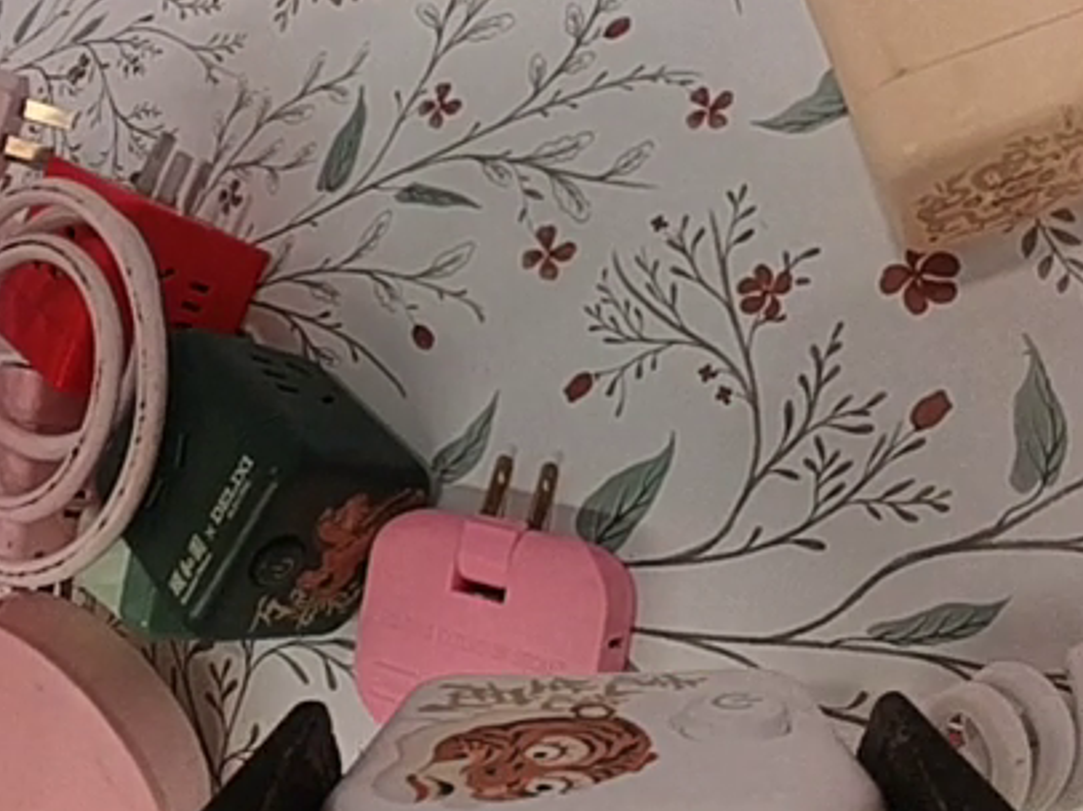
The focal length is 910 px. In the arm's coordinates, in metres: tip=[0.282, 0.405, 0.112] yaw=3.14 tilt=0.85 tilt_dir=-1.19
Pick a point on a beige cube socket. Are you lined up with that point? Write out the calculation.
Beige cube socket: at (998, 57)
Going straight down, the gripper lands at: (601, 749)
Gap right in the picture: about 0.058 m
Gap up in the picture: about 0.098 m
Picture right, in the arm's axes = (cos(yaw), sin(yaw)) = (cos(3.14), sin(3.14)) = (-1.000, 0.002)
Picture up, in the arm's axes = (-sin(yaw), cos(yaw)) = (-0.002, -1.000)
Move = gap right * picture right + gap up * picture up = 0.058 * (-1.000, 0.002) + 0.098 * (-0.002, -1.000) = (-0.058, -0.098) m
New position = tip + move = (0.282, 0.405) + (-0.058, -0.098) = (0.224, 0.307) m
Distance to move = sqrt((-0.058)^2 + (-0.098)^2) = 0.114 m
Lined up (within 0.02 m)? 0.114 >= 0.02, so no
